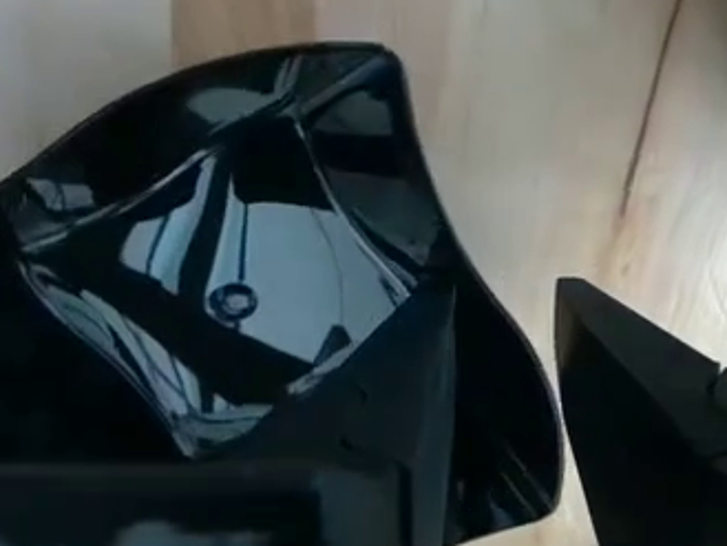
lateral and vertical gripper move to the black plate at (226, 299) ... 4.0 cm to the left, 0.9 cm up
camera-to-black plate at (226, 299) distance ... 9.6 cm
